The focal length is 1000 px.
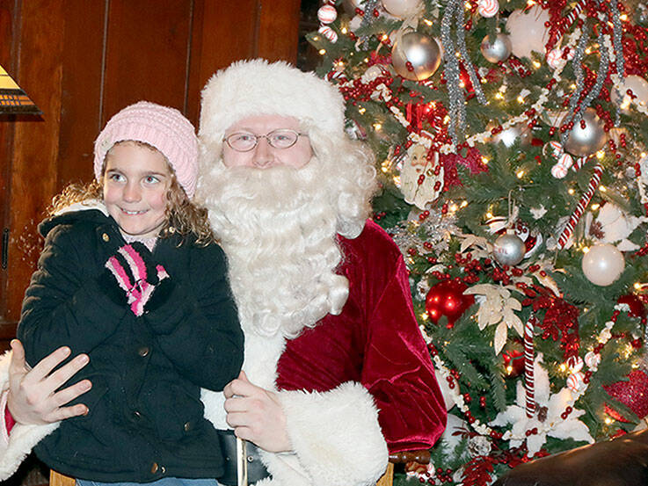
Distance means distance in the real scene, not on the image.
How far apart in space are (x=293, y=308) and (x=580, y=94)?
1.58 m

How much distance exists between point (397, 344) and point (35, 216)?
1662 mm

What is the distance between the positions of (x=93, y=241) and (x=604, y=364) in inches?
74.5

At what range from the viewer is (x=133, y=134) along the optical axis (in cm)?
214

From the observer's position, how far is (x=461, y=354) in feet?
10.8

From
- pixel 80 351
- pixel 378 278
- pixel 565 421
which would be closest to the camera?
pixel 80 351

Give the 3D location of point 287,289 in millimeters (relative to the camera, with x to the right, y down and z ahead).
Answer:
(-84, 106, 2296)

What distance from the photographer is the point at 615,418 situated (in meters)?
3.30

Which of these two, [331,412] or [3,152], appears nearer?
[331,412]

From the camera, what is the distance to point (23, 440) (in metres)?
2.09

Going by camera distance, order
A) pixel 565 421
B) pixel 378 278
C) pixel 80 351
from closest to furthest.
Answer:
1. pixel 80 351
2. pixel 378 278
3. pixel 565 421

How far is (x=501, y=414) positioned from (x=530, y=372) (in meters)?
0.22

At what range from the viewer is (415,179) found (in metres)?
3.55

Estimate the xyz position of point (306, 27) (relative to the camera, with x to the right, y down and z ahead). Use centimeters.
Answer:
(-8, -92, 429)

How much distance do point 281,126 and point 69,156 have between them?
138cm

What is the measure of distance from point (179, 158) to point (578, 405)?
177cm

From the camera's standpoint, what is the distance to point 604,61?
3395mm

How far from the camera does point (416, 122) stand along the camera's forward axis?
11.9ft

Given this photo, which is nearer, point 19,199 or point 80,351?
point 80,351

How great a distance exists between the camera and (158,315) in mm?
2055

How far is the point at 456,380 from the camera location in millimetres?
3441

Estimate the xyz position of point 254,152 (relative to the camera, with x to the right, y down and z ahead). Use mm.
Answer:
(-166, -216, 2391)

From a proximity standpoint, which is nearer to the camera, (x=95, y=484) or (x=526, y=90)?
(x=95, y=484)
